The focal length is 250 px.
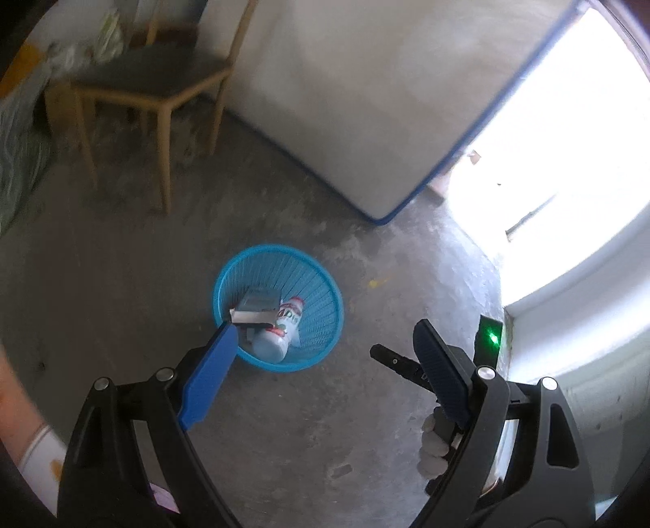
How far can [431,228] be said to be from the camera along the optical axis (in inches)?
47.78

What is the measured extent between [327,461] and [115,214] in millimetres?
943

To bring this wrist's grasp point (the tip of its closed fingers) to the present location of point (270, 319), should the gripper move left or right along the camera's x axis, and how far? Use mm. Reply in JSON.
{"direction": "left", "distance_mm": 96}

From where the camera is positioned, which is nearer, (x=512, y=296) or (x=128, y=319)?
(x=128, y=319)

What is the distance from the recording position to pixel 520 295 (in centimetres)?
119.3

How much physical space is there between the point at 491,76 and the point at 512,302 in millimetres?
1267

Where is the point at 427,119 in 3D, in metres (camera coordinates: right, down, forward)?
(0.335, -0.463, 0.688)

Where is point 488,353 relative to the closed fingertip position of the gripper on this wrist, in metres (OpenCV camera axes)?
(0.161, 0.059, 0.066)

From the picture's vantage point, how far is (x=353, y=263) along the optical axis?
863 millimetres

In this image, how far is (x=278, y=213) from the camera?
0.84 m

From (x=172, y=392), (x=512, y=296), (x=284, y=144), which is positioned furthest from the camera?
(x=512, y=296)

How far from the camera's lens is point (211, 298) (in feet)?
1.97

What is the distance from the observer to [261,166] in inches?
36.22

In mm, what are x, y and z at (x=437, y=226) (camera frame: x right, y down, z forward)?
(600, -178, 1257)

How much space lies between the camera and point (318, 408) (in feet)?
1.86

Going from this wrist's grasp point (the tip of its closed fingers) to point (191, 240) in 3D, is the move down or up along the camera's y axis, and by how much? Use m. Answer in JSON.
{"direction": "up", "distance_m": 0.088}

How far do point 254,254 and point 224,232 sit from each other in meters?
0.29

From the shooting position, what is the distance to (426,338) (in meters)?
0.10

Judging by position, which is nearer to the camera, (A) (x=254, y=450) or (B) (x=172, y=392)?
(B) (x=172, y=392)

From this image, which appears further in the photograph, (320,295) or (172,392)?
(320,295)

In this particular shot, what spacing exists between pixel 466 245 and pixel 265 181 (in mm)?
1158

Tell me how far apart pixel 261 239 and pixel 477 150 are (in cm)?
267.5

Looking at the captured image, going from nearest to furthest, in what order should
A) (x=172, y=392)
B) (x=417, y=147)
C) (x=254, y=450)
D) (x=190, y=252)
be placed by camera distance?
(x=172, y=392) → (x=254, y=450) → (x=190, y=252) → (x=417, y=147)

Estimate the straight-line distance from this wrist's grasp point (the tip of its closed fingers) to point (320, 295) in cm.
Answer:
40.2

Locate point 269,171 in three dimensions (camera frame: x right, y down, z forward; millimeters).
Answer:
(-226, -345, 924)

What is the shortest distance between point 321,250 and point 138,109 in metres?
1.11

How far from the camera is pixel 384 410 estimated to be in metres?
0.63
